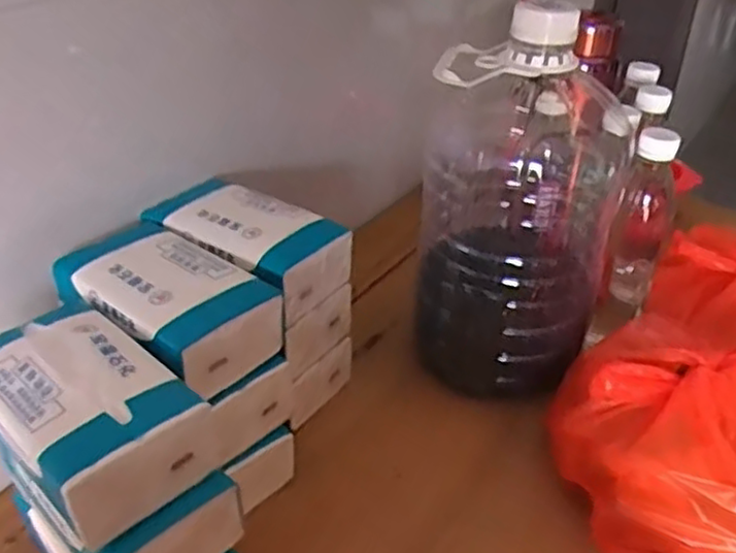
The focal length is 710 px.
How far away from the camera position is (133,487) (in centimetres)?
39.3

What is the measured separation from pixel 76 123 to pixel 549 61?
0.37 metres

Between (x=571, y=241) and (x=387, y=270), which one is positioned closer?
(x=571, y=241)

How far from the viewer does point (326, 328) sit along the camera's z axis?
60.8cm

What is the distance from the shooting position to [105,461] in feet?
1.23

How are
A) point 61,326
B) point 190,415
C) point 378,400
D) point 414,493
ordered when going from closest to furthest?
point 190,415, point 61,326, point 414,493, point 378,400

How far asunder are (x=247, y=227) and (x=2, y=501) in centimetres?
29.2

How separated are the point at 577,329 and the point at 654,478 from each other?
178mm

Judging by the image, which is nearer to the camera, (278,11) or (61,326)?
(61,326)

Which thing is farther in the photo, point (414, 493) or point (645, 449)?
point (414, 493)

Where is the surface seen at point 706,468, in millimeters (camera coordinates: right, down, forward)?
(230, 131, 485)

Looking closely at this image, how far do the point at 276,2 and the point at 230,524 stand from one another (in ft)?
2.73

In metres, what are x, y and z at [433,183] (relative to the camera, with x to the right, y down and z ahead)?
(0.059, -0.085, 0.647)

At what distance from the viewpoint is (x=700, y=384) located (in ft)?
1.71

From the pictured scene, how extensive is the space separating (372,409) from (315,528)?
0.447 ft

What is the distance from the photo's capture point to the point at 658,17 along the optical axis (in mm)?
2177

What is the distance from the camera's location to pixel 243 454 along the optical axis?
1.735 feet

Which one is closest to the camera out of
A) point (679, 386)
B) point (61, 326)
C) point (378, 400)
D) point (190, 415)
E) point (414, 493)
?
point (190, 415)

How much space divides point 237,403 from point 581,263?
12.55 inches

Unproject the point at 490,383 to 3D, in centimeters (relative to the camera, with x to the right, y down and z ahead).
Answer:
(11.2, 9.8, 65.3)

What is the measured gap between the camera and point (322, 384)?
2.091 feet

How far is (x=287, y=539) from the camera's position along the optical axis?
532mm

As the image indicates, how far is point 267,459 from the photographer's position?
21.51 inches
